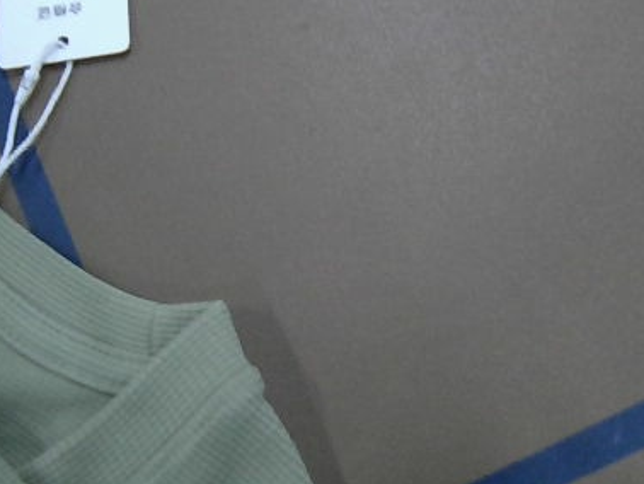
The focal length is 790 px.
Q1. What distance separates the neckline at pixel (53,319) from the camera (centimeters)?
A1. 21.0

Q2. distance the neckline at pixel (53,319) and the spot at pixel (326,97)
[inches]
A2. 3.8

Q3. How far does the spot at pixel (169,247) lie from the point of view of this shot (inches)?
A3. 8.4

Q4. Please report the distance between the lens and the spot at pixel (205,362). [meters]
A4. 0.199

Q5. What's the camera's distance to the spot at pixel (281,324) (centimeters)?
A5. 20.3

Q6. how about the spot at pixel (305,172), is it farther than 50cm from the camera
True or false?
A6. false

